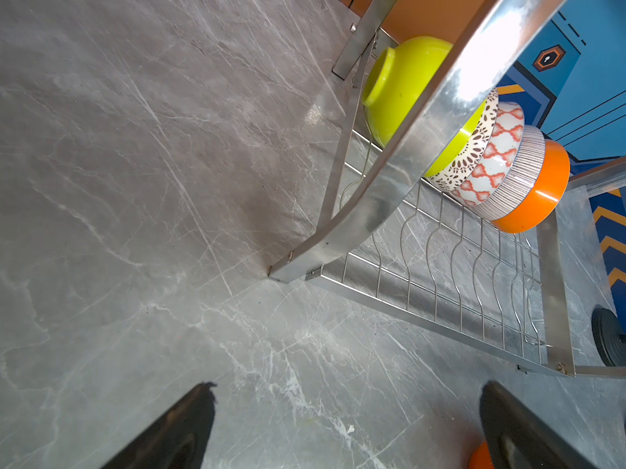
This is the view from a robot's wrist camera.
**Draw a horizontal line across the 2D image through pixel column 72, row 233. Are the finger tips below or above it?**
below

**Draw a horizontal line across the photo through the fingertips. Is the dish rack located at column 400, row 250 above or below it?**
above

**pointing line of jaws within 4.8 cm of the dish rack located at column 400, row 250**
no

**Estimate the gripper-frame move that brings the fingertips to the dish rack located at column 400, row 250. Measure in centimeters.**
right: 6.2 cm, down: 7.4 cm, forward: 23.5 cm

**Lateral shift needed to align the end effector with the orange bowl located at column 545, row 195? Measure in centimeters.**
right: 21.8 cm

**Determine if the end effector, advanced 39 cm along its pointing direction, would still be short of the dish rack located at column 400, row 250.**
no

